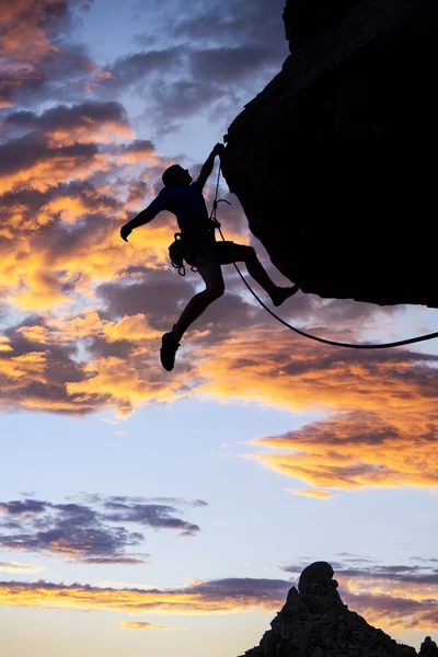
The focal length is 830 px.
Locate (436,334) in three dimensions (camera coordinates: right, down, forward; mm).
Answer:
(2634, 73, 10086)

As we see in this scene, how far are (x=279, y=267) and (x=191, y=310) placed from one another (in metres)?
1.84

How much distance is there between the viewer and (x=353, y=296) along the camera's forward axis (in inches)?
484

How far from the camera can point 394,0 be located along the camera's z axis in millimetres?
9086

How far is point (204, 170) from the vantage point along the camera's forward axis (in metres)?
11.7

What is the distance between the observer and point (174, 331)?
11422 mm

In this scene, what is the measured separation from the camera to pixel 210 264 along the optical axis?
11398mm

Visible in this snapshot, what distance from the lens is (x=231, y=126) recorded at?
37.3 ft

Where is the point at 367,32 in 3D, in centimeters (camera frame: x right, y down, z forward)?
(163, -326, 915)

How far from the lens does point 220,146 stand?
1166 centimetres

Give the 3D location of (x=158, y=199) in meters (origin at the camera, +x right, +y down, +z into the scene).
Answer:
(-0.83, -1.76, 11.38)

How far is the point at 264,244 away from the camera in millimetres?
12172

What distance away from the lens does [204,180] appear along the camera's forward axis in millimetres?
11672

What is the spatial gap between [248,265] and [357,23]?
151 inches
